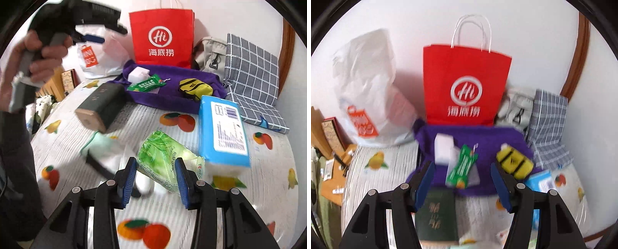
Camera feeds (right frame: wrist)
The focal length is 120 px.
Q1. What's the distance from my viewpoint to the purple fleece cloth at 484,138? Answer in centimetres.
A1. Approximately 39.6 centimetres.

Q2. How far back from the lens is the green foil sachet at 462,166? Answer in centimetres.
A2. Roughly 29.6 centimetres from the viewpoint.

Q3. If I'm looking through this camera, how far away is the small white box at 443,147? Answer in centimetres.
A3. It's 30.6 centimetres away.

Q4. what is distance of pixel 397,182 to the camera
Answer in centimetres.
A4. Maybe 25.5 centimetres.

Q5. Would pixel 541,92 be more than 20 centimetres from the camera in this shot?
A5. Yes.

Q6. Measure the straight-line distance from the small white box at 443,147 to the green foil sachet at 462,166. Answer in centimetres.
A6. The distance is about 7.1 centimetres.

